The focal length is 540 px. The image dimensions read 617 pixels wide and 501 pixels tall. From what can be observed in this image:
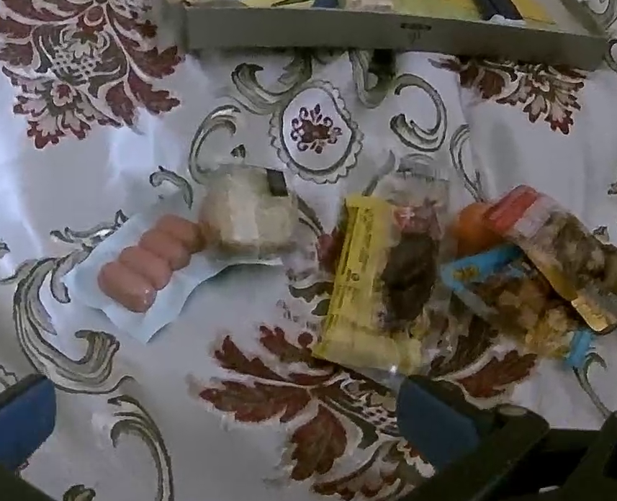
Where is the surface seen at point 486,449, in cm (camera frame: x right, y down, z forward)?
(3.1, 3.4, 8.4)

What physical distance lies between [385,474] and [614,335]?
16.2 centimetres

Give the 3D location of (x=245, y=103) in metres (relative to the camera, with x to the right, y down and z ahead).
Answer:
(-0.044, -0.105, 0.370)

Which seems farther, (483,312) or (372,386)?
(483,312)

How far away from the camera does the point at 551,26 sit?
0.442 meters

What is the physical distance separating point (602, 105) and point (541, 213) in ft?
0.479

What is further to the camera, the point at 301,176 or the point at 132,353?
the point at 301,176

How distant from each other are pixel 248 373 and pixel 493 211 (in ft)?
0.560

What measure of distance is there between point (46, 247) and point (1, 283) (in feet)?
0.140

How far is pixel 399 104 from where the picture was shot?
1.154 ft

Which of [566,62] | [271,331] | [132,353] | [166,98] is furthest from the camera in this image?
[566,62]

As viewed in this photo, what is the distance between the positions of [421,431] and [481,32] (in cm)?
33.9

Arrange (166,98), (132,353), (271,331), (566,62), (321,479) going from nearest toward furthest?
(321,479)
(132,353)
(271,331)
(166,98)
(566,62)

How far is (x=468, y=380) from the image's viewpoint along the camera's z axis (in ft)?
0.805

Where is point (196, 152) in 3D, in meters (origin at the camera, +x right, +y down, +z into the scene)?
(-0.076, -0.067, 0.357)

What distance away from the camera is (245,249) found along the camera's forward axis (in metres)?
0.272

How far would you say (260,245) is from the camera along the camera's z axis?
273 millimetres

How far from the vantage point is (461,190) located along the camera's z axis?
1.107ft

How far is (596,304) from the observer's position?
0.269m

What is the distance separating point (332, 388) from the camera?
241mm

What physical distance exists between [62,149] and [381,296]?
0.206 meters

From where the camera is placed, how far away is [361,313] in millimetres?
267

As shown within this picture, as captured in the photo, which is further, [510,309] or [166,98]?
[166,98]
